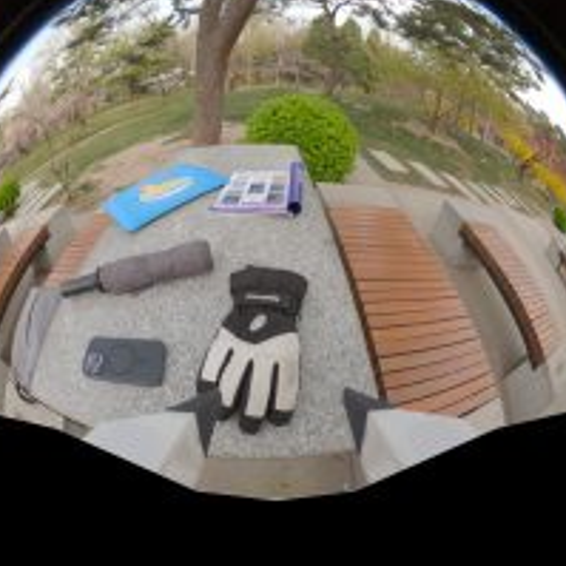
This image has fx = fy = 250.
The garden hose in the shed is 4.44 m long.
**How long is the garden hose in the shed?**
4.44 m

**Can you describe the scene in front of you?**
I'm looking at a speckled stone table outdoors, with a glove, a phone, a folded umbrella and some printed booklets on it. Wooden slatted benches stand around the table. Behind it are grass, trees and a rounded green bush.

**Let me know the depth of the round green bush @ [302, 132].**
Around 1.638 metres.

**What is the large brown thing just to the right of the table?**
A wooden slatted bench

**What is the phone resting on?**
The phone is resting on the grey stone table.

